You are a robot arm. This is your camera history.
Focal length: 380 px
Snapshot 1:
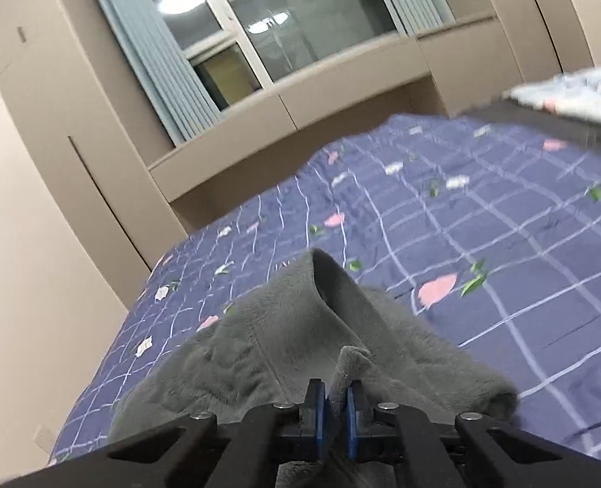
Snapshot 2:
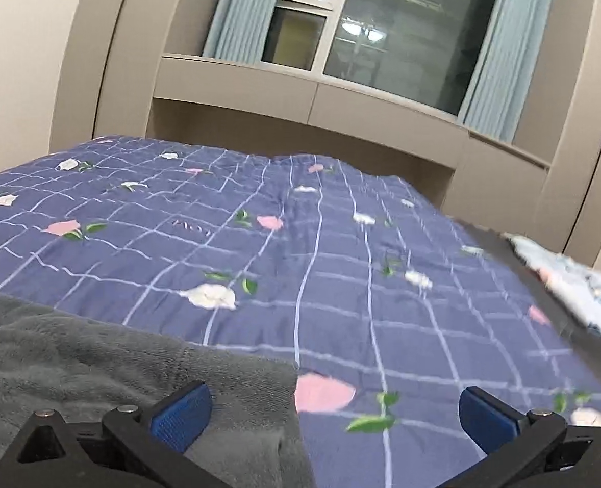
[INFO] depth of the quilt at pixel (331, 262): 1.4 ft.
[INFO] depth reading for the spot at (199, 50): 5.9 ft.
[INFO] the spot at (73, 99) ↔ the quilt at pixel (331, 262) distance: 5.4 ft.
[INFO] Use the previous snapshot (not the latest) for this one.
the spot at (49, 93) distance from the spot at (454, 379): 6.7 ft.
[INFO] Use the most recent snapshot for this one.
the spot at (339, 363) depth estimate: 0.8 ft.
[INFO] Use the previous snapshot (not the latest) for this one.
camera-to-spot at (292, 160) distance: 6.1 ft.
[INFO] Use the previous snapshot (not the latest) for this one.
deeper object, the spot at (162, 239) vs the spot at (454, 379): The spot at (162, 239).
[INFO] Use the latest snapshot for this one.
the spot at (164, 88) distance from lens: 4.8 ft.
